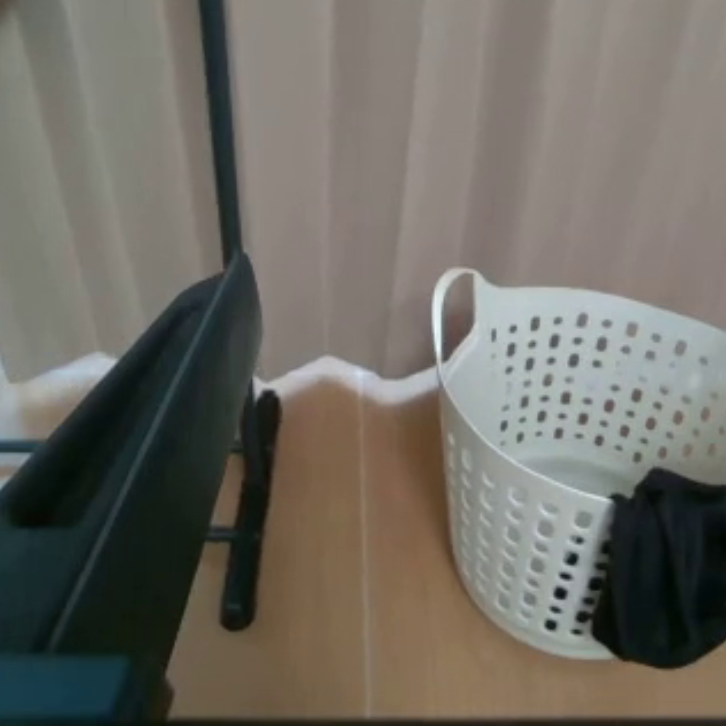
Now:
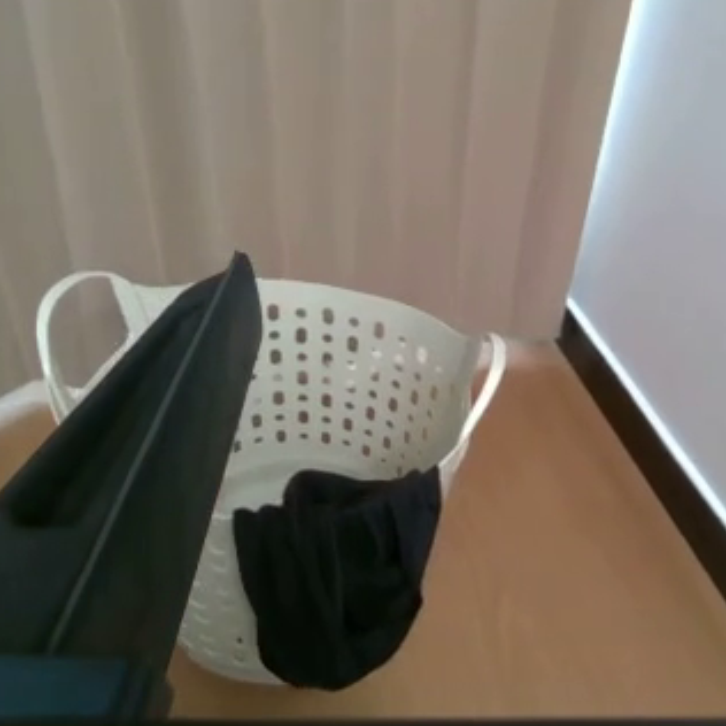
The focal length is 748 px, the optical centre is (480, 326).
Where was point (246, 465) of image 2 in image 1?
[525, 455]
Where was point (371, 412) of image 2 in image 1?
[651, 422]
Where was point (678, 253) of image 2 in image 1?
out of view
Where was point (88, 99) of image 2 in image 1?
[447, 117]
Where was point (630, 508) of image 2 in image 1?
out of view
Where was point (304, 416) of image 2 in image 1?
[584, 418]
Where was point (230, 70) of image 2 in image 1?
[573, 101]
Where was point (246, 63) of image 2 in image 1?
[587, 96]
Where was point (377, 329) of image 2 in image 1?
[679, 347]
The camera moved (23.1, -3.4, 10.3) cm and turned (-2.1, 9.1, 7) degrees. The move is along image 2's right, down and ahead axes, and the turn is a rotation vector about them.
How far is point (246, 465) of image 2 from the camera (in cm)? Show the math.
In image 1: (525, 455)
Lens distortion: small
Without the rotation = (525, 455) rotated by (2.1, -9.1, -7) degrees = (420, 428)
Parallax in x = 420 - 246 = 174 px
Pixels from centre = 420 - 480 = -60 px
Depth = (focal length * move right - pixels from centre * move ahead) / parallax = (748 * 23.1 - (-60) * 10.3) / 174 = (17278.8 - (-618)) / 174 = 17896.8 / 174 = 102.9 cm
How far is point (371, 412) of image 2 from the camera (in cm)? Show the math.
In image 1: (651, 422)
Lens distortion: small
Without the rotation = (651, 422) rotated by (2.1, -9.1, -7) degrees = (538, 379)
Parallax in x = 538 - 371 = 167 px
Pixels from centre = 538 - 480 = 58 px
Depth = (focal length * move right - pixels from centre * move ahead) / parallax = (748 * 23.1 - 58 * 10.3) / 167 = (17278.8 - 597.4) / 167 = 16681.4 / 167 = 99.9 cm
